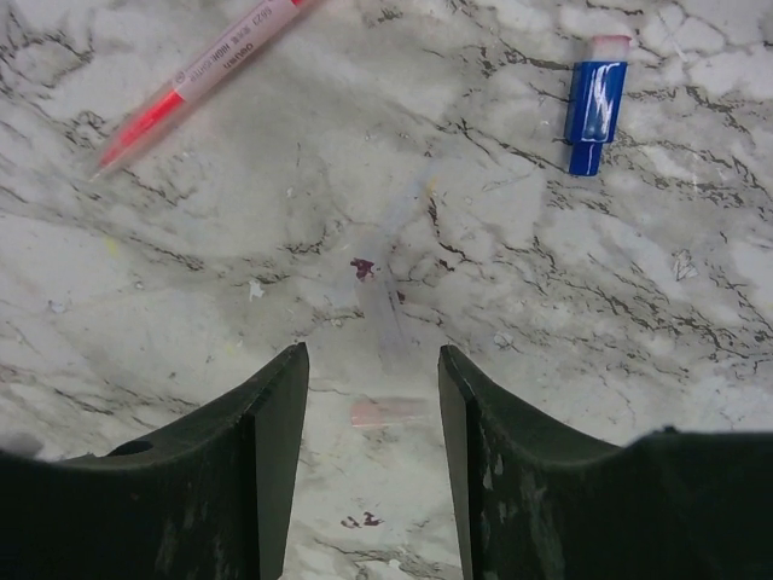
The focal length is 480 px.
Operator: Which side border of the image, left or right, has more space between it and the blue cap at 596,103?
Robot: Left.
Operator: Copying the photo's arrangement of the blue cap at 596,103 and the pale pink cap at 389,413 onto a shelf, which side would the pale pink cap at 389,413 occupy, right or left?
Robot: Left.
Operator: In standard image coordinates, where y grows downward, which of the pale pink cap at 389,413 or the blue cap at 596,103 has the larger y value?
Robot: The pale pink cap.
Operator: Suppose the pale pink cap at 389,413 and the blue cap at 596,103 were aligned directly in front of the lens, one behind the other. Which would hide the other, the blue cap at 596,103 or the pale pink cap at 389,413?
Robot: The blue cap.
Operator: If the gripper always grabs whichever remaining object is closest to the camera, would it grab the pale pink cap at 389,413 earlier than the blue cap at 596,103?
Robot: No.
